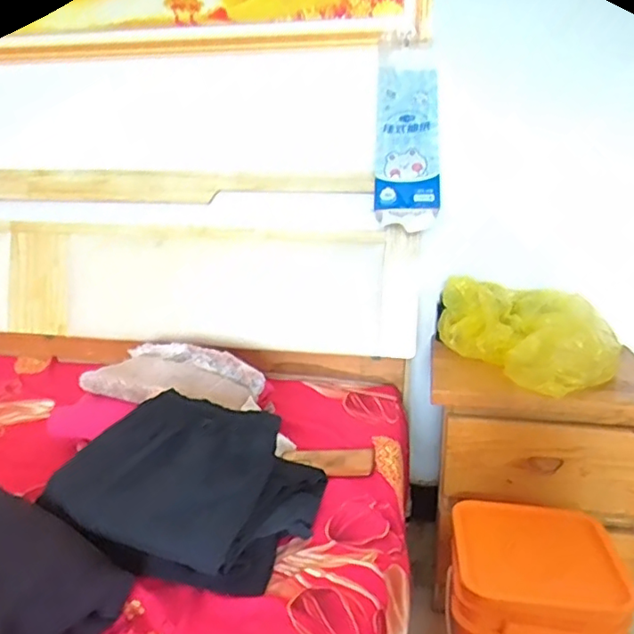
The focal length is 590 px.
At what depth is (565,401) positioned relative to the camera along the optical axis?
0.987 m

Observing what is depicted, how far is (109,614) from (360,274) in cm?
82.5

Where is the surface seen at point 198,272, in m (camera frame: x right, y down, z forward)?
(-0.272, -0.103, 1.352)

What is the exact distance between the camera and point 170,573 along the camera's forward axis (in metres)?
0.737

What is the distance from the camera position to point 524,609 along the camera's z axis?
0.793m

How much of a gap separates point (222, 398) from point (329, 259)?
0.436 metres

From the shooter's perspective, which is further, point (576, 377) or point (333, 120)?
point (333, 120)

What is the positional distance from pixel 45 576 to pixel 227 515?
21.3cm

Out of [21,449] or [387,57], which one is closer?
[21,449]

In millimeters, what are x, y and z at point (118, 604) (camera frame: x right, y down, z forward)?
(-237, 343, 705)

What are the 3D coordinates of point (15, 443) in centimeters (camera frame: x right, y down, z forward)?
(-52.4, 22.1, 102.7)

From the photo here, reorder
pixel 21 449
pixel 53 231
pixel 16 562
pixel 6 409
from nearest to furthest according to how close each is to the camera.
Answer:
pixel 16 562
pixel 21 449
pixel 6 409
pixel 53 231

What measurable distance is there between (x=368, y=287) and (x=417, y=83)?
1.417 ft

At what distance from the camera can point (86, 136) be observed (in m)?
1.481

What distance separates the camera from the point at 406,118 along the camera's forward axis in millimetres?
1199

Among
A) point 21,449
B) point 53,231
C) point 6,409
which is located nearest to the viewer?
point 21,449

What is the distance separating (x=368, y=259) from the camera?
4.178 feet

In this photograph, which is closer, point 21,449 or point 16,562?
point 16,562

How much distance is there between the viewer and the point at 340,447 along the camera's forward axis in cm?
102.6

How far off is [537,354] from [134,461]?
0.672m

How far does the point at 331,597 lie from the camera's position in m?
0.699

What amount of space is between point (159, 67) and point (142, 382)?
0.790 meters

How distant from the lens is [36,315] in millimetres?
1399
